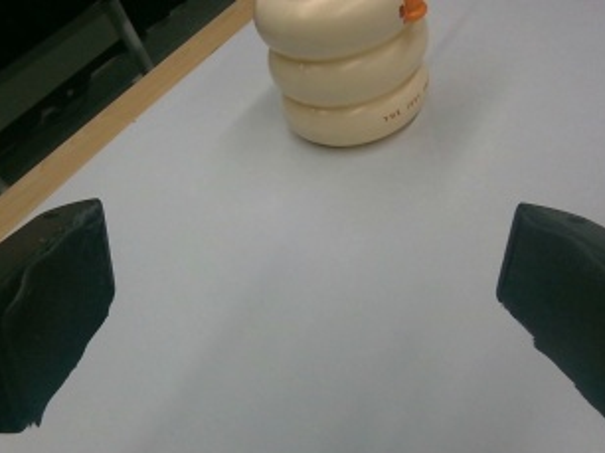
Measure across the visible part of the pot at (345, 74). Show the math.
Real size: about 10.4 cm
Opposite edges: (271, 74), (428, 74)
Size in the image = 428 - 271 = 157 px
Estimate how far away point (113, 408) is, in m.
0.220
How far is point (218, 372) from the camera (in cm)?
21.7
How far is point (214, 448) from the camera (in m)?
0.194
